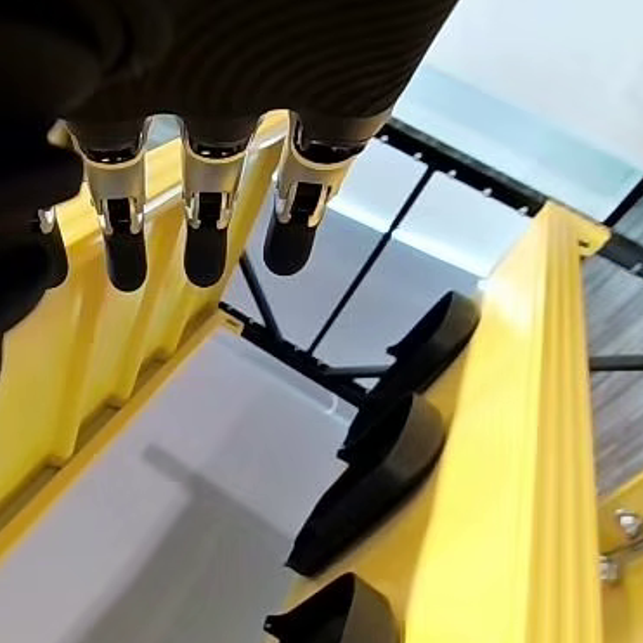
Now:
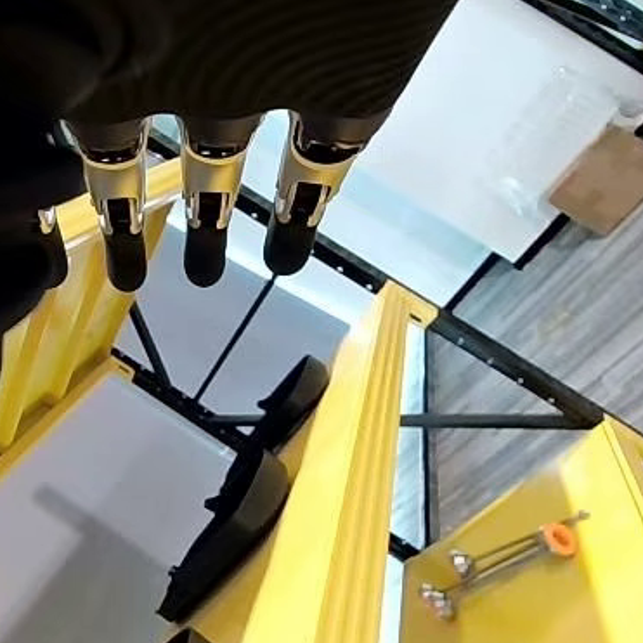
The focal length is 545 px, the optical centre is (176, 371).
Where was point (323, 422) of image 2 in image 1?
[480, 363]
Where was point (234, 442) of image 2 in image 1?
[353, 396]
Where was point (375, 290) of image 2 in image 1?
[531, 213]
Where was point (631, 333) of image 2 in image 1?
out of view
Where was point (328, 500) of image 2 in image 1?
[509, 440]
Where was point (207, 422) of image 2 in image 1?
[322, 375]
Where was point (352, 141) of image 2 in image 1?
on the gripper
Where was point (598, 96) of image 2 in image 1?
out of view
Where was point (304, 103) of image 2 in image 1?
on the gripper
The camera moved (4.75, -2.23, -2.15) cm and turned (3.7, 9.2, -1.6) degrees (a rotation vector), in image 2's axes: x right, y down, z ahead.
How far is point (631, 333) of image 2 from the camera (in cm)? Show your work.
Match in image 1: out of view, so can't triangulate
Depth by eye ≈ 109.9 cm
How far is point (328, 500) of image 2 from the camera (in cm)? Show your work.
Match in image 1: (509, 440)
Lens distortion: small
With the camera's turn undone = (509, 440) rotated by (-3.7, -9.2, 1.6) degrees = (399, 477)
Parallax in x = 399 − 328 = 71 px
Pixels from centre = 399 − 176 = 223 px
Depth = (focal length × move right − pixels from centre × move ahead) / parallax = (545 × 4.75 − 223 × (-2.15)) / 71 = (2588.75 − (-479.45)) / 71 = 3068.2 / 71 = 43.2 cm
